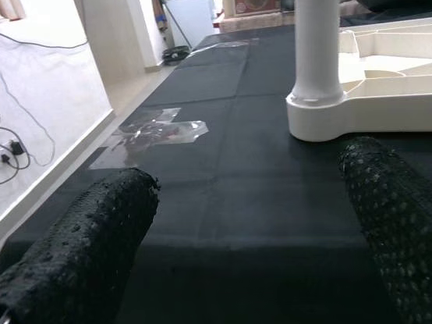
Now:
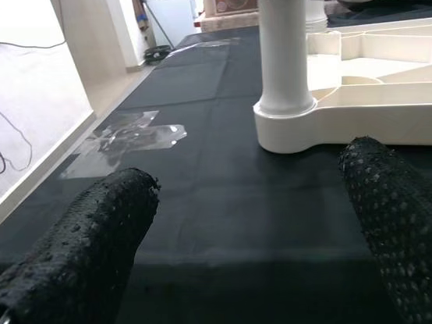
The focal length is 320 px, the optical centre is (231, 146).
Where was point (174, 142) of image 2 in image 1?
[196, 137]
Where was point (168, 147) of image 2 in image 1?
[191, 142]
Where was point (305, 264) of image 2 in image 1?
[322, 250]
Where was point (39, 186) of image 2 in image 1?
[71, 176]
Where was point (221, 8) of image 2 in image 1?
[240, 9]
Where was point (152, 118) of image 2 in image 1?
[175, 114]
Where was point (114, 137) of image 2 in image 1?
[139, 132]
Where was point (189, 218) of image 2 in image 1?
[212, 206]
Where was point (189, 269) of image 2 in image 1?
[213, 252]
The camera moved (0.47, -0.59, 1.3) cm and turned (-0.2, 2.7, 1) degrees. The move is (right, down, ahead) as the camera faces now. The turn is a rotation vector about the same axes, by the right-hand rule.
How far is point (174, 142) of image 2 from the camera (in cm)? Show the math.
In image 1: (196, 137)
Lens distortion: small
Corrected for the turn = (196, 137) rotated by (0.2, -2.7, -1) degrees = (180, 137)
Disparity in x = 180 - 174 = 6 px, too small to triangulate
Depth: about 32.5 cm
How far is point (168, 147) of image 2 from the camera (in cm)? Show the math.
In image 1: (191, 142)
Lens distortion: small
Corrected for the turn = (191, 142) rotated by (0.2, -2.7, -1) degrees = (176, 142)
Disparity in x = 176 - 168 = 8 px, too small to triangulate
Depth: about 31.6 cm
